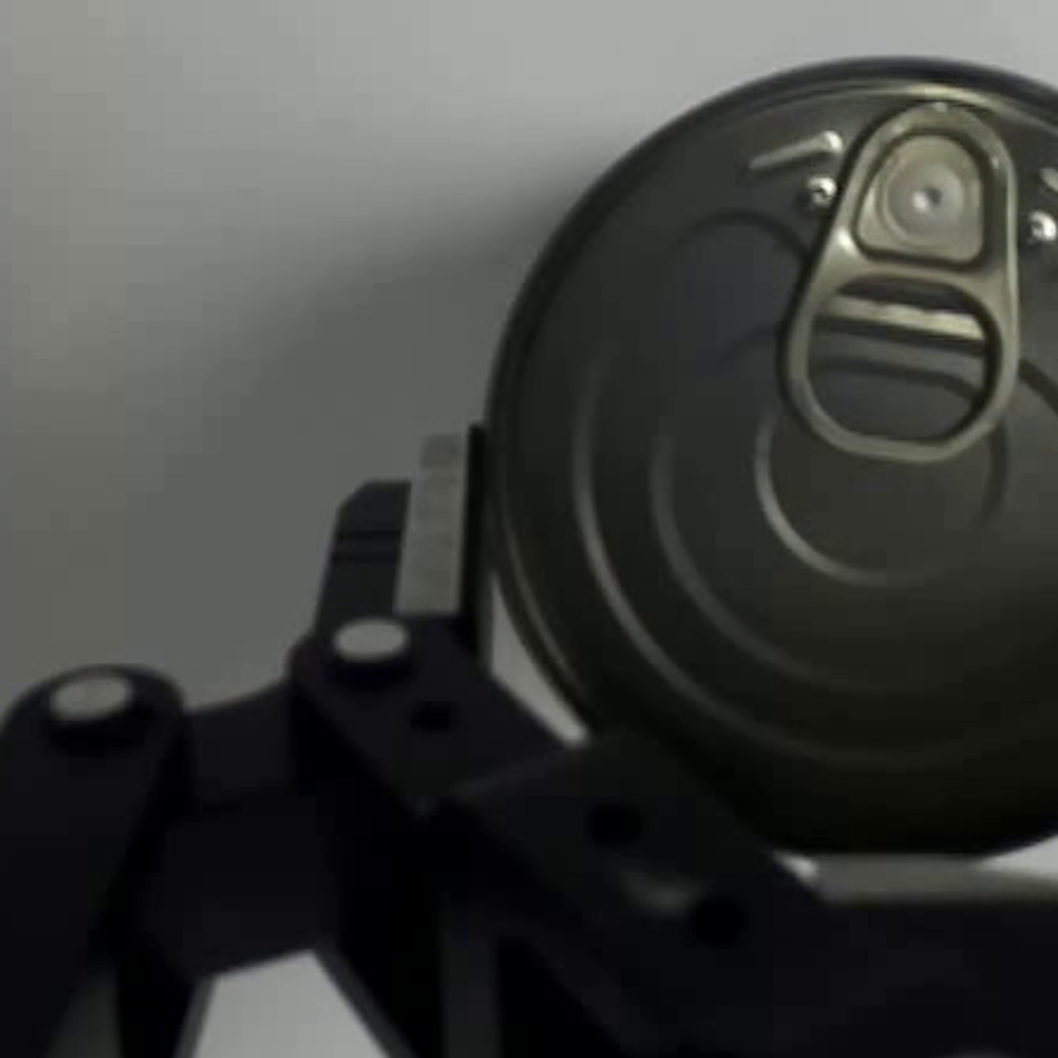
**Question:** Could you tell me how long the pull-tab seen at [916, 257] is in the real world? Use a full sentence.
**Answer:** Measured end to end, the pull-tab seen at [916, 257] is approximately 3.2cm.

**Question:** How wide should I open the fingers to get around the pull-tab seen at [916, 257]? Use a full sentence.
**Answer:** Width-wise, the pull-tab seen at [916, 257] comes in at 1.9cm.

